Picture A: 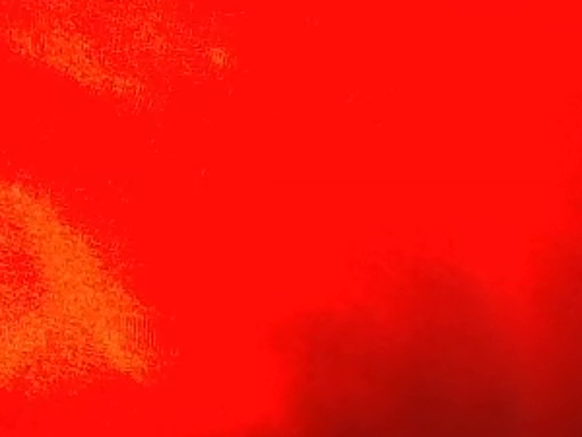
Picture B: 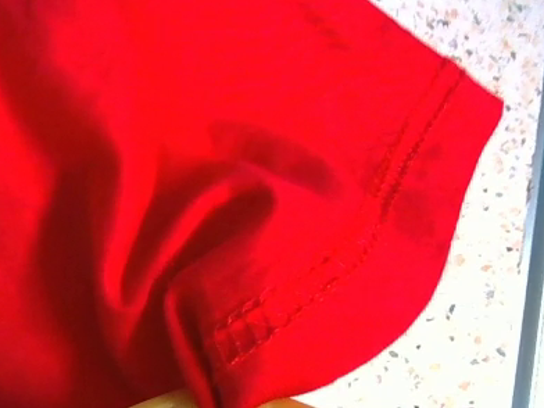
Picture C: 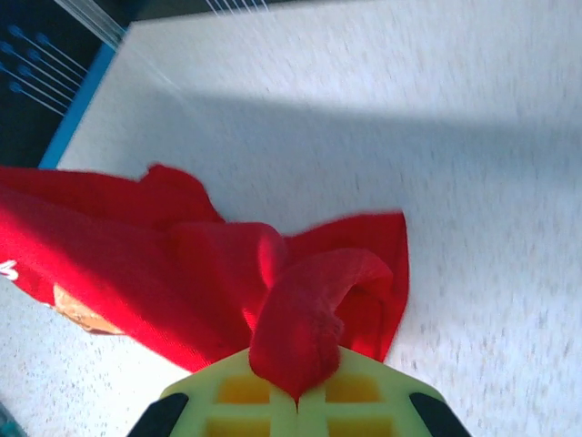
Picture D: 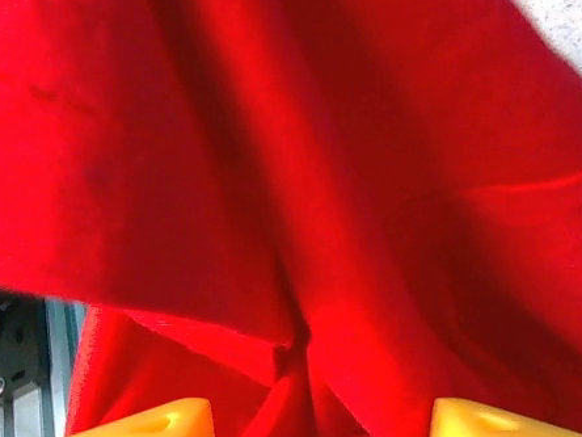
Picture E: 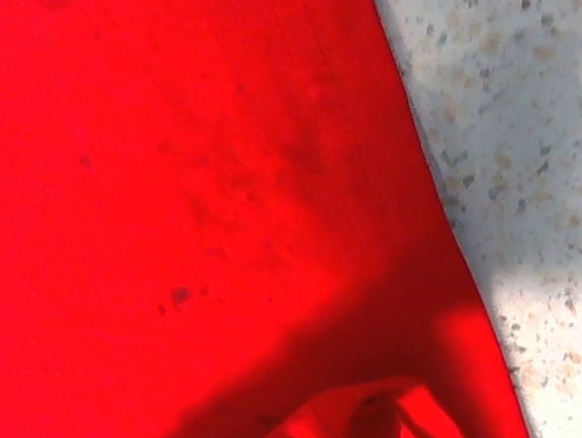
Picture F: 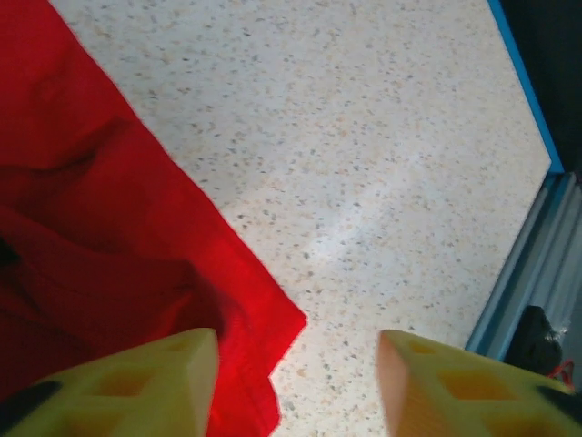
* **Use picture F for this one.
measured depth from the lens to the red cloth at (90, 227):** 12.7 cm
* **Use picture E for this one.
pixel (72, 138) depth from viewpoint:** 13.6 cm
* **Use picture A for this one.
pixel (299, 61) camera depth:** 9.7 cm
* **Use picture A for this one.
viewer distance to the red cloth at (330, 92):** 9.5 cm
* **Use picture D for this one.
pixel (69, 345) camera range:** 38.3 cm
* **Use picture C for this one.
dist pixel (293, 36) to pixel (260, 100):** 10.6 cm
